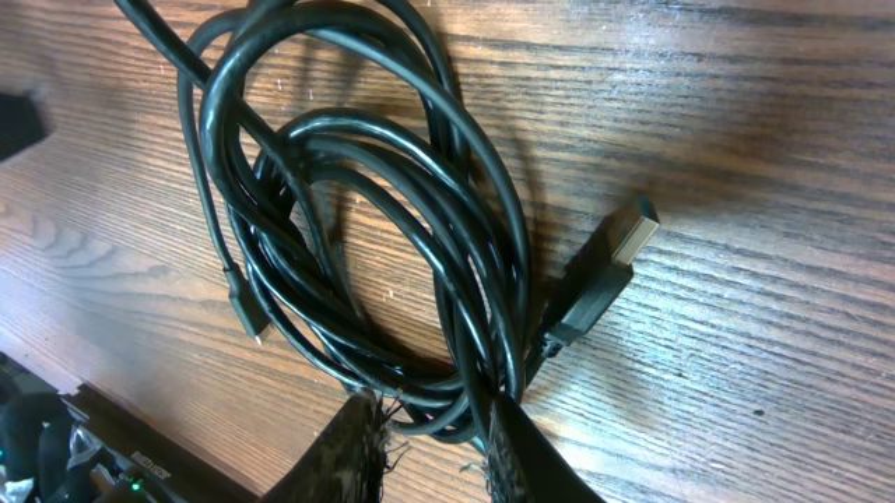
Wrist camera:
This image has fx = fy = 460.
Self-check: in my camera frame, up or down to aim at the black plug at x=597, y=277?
Up.
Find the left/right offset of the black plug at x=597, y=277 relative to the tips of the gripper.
35 mm to the right.
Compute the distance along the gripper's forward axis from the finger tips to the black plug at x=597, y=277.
20 mm.
